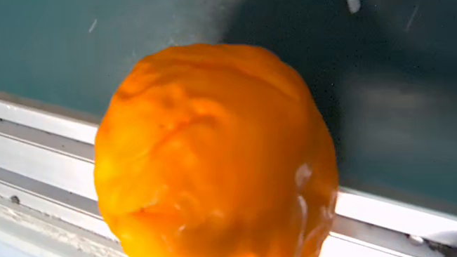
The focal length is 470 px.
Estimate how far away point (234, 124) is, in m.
0.113
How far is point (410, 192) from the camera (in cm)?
15.4
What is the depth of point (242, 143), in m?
0.112
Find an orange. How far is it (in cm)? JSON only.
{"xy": [213, 144], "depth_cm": 11.2}
